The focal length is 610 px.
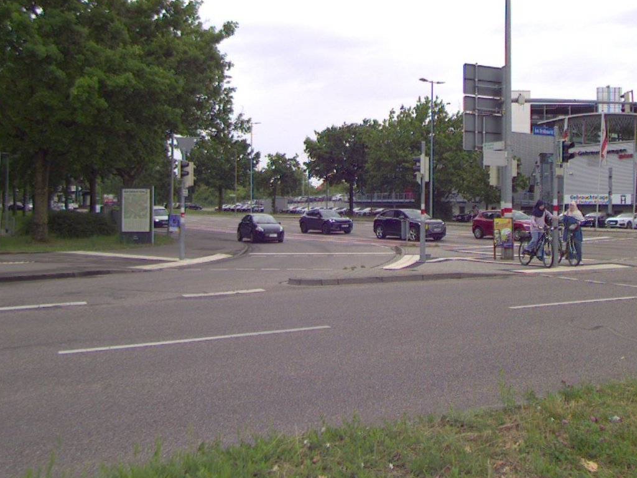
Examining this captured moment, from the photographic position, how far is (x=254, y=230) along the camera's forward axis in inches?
1256

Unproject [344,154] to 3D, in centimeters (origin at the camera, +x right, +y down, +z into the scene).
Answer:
(315, -972, 7280)

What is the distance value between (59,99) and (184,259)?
8.80 metres

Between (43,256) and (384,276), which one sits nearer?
(384,276)

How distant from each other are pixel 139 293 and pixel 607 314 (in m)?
6.99

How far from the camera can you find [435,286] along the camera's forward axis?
10.8 metres

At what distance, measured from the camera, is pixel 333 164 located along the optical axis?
73671 mm

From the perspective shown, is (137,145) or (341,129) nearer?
(137,145)

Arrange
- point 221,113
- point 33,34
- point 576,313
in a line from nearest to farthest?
point 576,313 → point 33,34 → point 221,113

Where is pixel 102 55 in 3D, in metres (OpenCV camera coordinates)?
(-7.63, -6.22, 21.49)

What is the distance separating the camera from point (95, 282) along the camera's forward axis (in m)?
11.5

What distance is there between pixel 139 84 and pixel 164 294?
46.7ft

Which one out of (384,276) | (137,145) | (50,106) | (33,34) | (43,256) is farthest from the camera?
(137,145)

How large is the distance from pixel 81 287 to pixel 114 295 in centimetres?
121

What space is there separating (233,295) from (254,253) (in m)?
11.0

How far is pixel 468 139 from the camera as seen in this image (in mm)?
20467

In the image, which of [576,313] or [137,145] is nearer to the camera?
[576,313]

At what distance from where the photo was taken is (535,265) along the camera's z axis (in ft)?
48.0

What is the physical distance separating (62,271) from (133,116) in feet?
41.7

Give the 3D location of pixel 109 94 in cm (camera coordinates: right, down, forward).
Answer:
(-769, -511, 2244)

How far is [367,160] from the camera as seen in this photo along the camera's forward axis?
210ft

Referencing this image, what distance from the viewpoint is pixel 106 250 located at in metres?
19.8

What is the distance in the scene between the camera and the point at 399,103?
65570 mm
